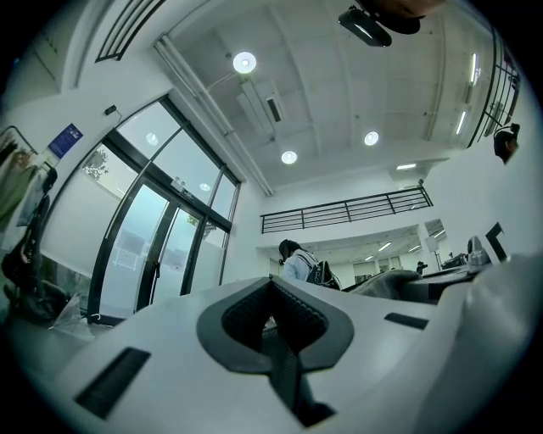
how far point (280, 182) from point (333, 158)
Measure in centimeters. Reply in plain English.
Answer:
Approximately 264 cm.
Distance of point (175, 191) relative to point (193, 218) in centimeters? Reply in plain English.
Answer:
Roughly 70 cm.
Judging from the image, how far is point (275, 209) from point (185, 255) in centimeters? Reply in plain English.
Answer:
Roughly 363 cm in a straight line.
Tell me which of point (333, 158) and point (185, 255) sits nearer to the lens. Reply in plain English.
Answer:
Point (185, 255) is closer.
the depth at point (280, 182) in centimeters? Reply in plain English.
Answer:
570 cm or so.
